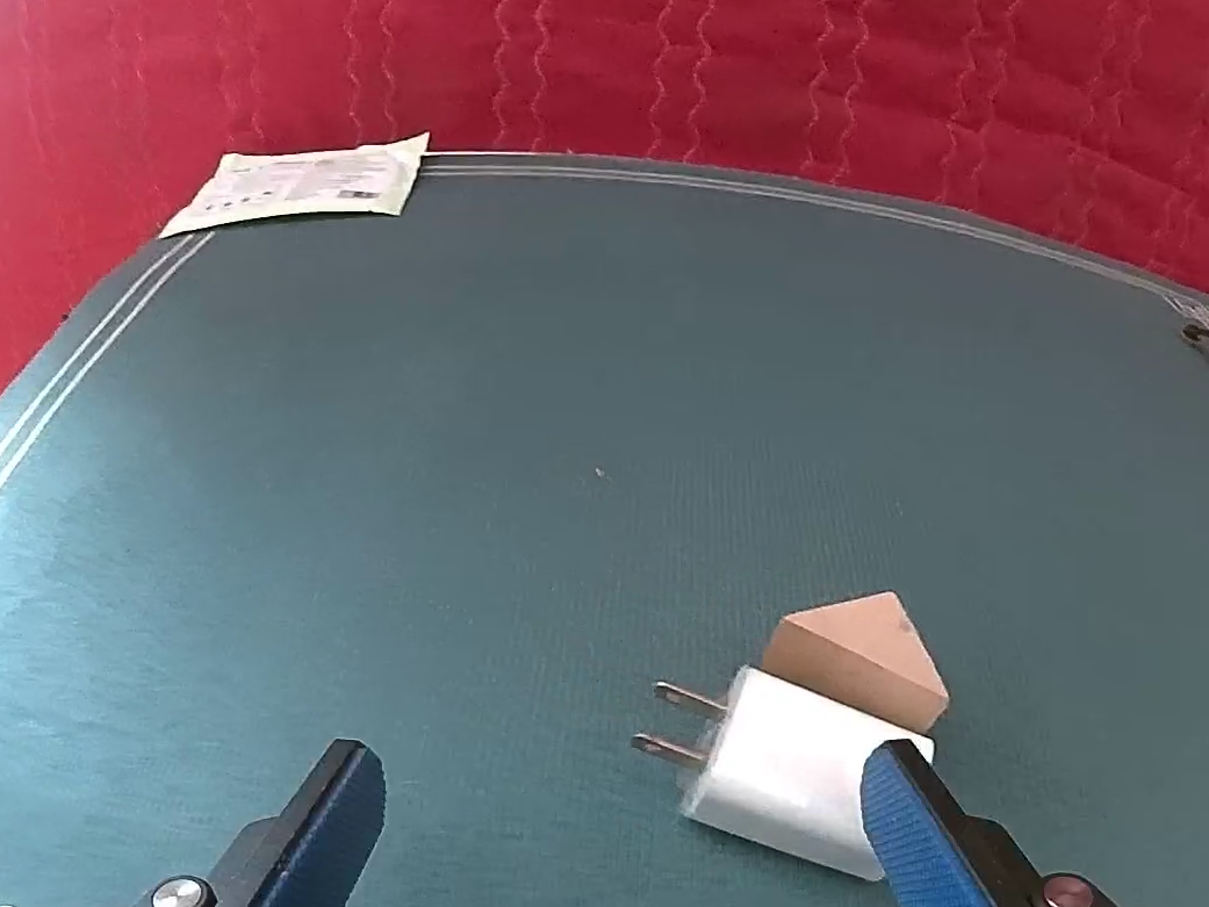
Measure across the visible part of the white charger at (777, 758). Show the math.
True span ≈ 3.1 cm
Endpoints: (746, 837), (806, 688)
Span in pixels = sqrt((806 - 746)^2 + (837 - 688)^2) = 161 px
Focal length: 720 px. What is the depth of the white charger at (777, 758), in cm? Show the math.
Distance from the camera = focal length * true span / span in pixels = 720 * 3.1 / 161 = 13.9 cm
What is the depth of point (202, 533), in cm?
17.9
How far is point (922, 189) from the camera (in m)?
0.416
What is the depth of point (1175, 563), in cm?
20.5
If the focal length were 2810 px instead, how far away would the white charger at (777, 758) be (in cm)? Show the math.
Distance from the camera = focal length * true span / span in pixels = 2810 * 3.1 / 161 = 54.1 cm
